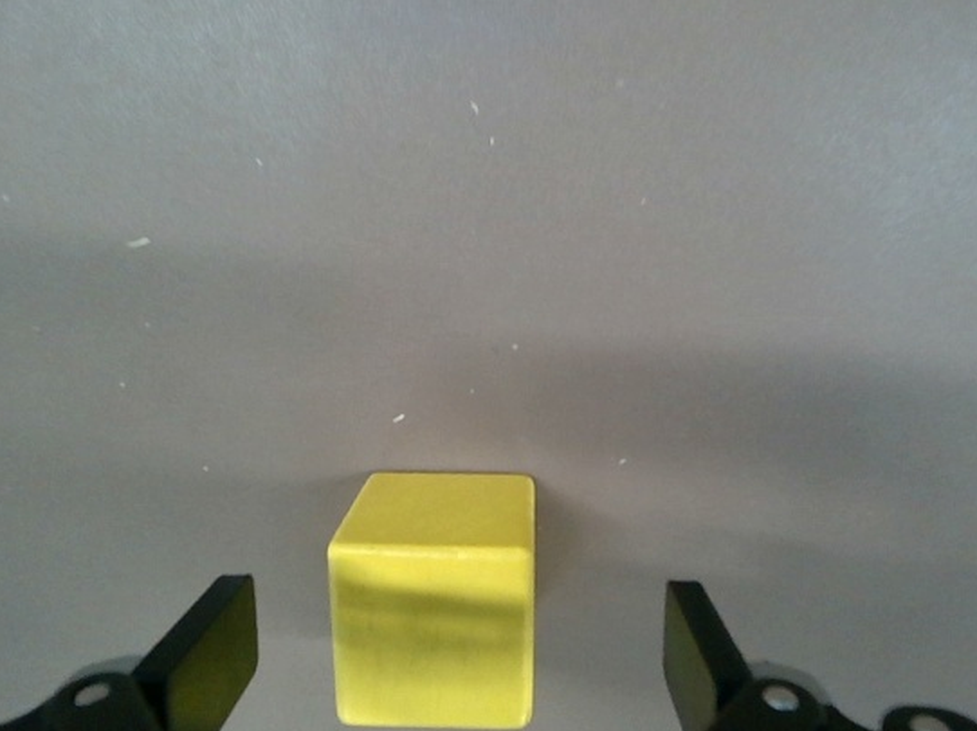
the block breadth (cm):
4.9
